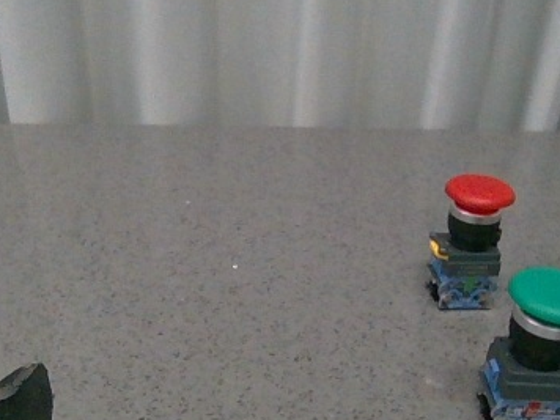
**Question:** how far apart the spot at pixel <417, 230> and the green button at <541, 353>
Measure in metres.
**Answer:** The distance is about 0.213 metres.

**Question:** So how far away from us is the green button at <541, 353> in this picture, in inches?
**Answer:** Roughly 10.7 inches from the viewpoint.

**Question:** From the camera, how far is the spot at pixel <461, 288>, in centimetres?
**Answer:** It's roughly 38.1 centimetres from the lens.

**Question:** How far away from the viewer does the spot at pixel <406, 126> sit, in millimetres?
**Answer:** Approximately 696 millimetres.

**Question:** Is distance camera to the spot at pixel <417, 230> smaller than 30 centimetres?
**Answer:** No.

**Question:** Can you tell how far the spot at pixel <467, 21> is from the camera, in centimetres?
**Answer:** It's 64.8 centimetres away.

